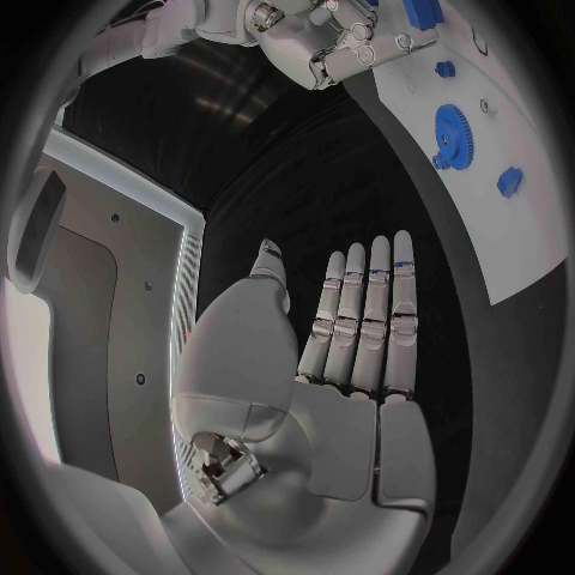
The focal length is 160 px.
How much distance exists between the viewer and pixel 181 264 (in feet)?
4.029

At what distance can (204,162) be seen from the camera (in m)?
1.015

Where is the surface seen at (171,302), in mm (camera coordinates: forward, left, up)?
(1131, 991, -103)

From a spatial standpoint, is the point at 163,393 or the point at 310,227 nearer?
the point at 310,227

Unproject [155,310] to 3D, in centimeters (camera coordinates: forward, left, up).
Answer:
(101.1, 107.9, -15.2)

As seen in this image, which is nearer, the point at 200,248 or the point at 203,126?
the point at 203,126

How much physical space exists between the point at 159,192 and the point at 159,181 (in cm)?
8.2

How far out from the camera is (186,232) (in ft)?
4.345

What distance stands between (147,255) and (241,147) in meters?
1.027

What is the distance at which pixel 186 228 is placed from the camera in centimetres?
134.6

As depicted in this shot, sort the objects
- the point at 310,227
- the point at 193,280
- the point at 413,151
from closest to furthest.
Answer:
the point at 413,151 → the point at 310,227 → the point at 193,280

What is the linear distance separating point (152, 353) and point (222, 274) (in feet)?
2.568

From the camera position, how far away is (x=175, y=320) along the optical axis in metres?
1.105

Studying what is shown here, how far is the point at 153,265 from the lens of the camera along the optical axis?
1.061m

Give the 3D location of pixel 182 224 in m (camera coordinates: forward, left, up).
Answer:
(1.316, 1.044, 0.481)

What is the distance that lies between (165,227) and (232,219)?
2.576 feet

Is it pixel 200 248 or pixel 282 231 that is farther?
pixel 200 248

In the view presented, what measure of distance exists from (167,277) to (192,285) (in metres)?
0.234

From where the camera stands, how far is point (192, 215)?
134.8cm

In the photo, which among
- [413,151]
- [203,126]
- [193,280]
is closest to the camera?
[413,151]

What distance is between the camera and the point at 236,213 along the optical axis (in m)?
0.981

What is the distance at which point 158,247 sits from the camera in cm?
111.2

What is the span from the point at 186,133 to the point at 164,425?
1723 mm
